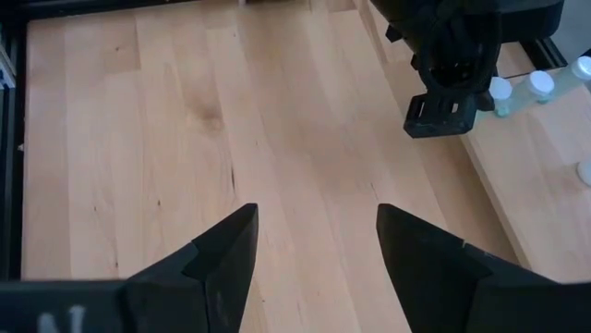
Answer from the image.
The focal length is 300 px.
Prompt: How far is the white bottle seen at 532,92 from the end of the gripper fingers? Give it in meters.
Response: Approximately 0.334 m

